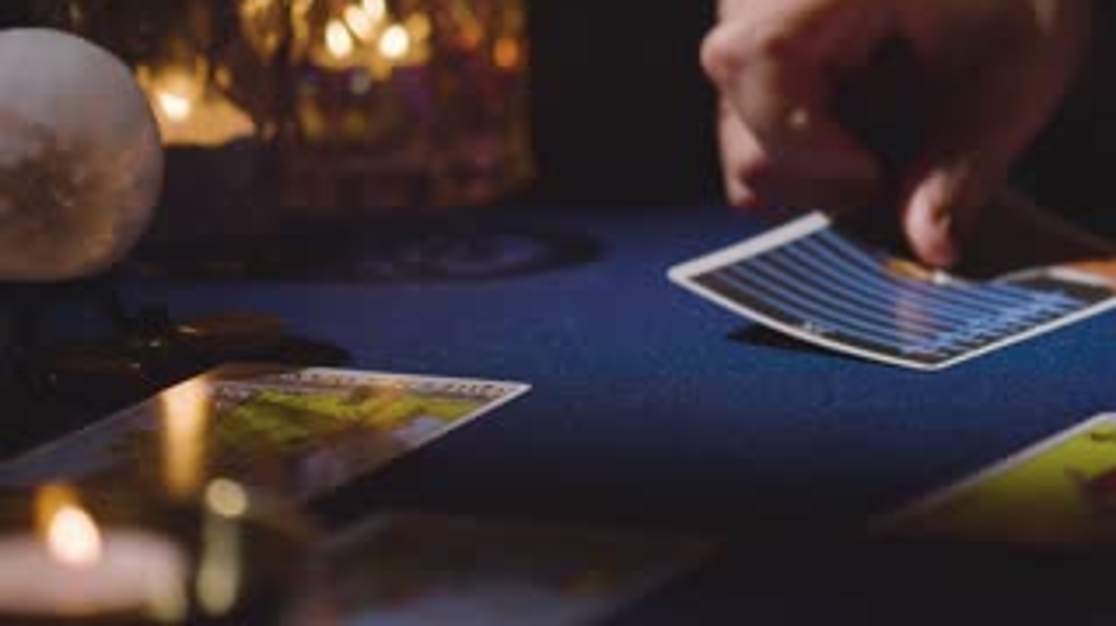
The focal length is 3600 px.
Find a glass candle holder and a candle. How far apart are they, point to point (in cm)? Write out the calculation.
Glass candle holder: pixel (187, 47), depth ≈ 96.5 cm
Candle: pixel (194, 110), depth ≈ 96.3 cm
Offset across the image ≈ 1.7 cm
Depth offset = 96.5 − 96.3 = 0.2 cm
Total distance = √(offset across the image² + depth offset²) = √(1.7² + 0.2²) = 1.7 cm
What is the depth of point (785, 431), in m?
0.785
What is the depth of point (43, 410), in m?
0.812
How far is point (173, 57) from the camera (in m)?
0.962
